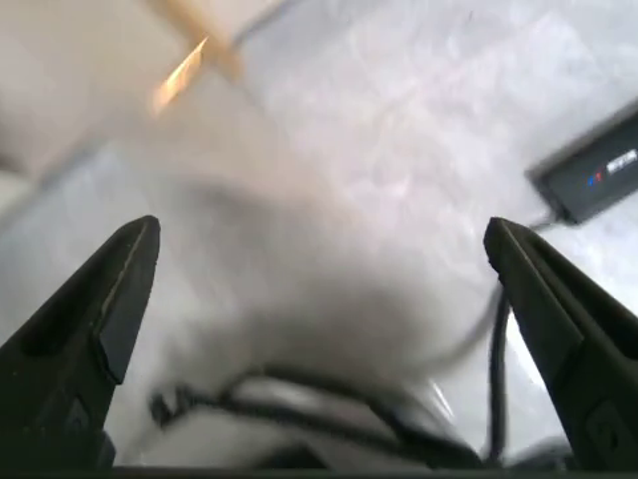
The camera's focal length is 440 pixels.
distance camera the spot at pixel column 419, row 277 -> 739 millimetres
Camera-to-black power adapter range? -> 636 millimetres
